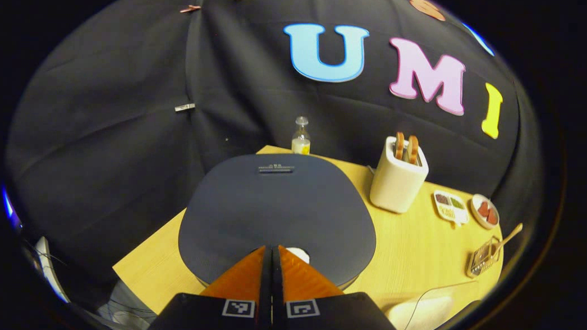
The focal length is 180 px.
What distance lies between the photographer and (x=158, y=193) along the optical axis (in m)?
0.69

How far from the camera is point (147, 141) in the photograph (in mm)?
602

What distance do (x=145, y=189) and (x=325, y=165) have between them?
2.675 ft

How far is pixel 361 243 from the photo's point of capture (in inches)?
6.09

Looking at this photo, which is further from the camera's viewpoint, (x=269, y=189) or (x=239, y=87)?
(x=239, y=87)

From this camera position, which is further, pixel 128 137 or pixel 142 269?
pixel 128 137

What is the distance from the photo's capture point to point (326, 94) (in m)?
0.67

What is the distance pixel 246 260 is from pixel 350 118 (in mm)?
701

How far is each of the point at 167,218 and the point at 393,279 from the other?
3.321ft

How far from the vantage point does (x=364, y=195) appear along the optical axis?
0.53m

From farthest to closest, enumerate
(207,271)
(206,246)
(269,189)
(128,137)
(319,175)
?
1. (128,137)
2. (319,175)
3. (269,189)
4. (206,246)
5. (207,271)

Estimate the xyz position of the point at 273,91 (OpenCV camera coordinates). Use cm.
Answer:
(-7.9, -35.7, 71.7)

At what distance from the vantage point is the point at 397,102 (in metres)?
0.59

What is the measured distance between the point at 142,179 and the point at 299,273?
0.84 metres

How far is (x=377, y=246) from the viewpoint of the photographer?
34.8 centimetres

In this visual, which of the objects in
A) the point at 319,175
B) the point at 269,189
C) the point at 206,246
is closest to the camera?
the point at 206,246

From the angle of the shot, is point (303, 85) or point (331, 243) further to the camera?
point (303, 85)

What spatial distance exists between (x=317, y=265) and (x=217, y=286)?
9.0 centimetres

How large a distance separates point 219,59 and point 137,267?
0.97 m

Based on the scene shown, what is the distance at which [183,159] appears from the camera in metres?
0.82

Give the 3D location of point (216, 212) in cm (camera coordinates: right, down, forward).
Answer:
(-8.2, 5.8, 17.8)

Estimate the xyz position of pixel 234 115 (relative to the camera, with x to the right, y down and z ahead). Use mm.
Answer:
(-283, -278, 831)

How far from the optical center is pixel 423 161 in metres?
0.41
